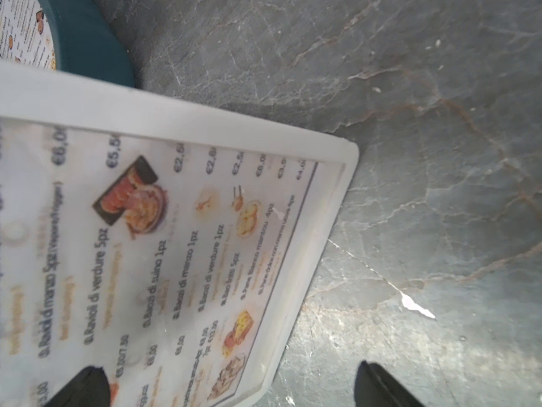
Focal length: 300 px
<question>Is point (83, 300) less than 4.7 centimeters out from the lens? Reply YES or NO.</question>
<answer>NO</answer>
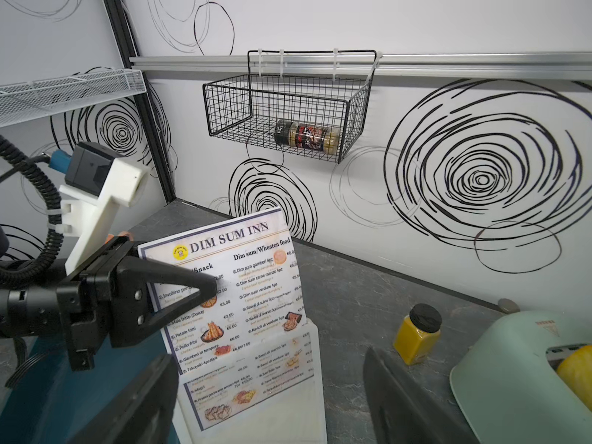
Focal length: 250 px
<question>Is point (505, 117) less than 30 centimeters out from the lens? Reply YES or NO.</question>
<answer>NO</answer>
